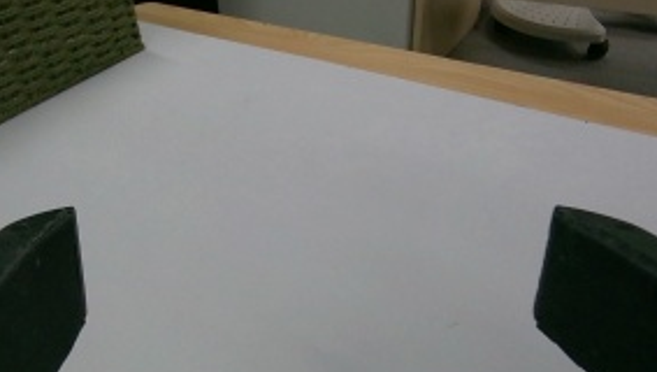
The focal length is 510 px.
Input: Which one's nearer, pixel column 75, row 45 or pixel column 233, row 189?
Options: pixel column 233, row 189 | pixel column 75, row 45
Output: pixel column 233, row 189
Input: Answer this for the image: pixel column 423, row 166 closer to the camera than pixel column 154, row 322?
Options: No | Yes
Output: No
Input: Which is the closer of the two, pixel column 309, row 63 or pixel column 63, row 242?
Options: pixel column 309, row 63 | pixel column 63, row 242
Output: pixel column 63, row 242
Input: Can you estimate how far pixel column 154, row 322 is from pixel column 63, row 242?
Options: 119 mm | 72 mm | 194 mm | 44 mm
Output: 194 mm
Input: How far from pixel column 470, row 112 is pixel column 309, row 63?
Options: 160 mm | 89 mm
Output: 160 mm
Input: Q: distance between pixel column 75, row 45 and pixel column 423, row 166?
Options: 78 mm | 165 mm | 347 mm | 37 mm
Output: 347 mm
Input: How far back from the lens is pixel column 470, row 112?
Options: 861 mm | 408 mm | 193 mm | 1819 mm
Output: 408 mm
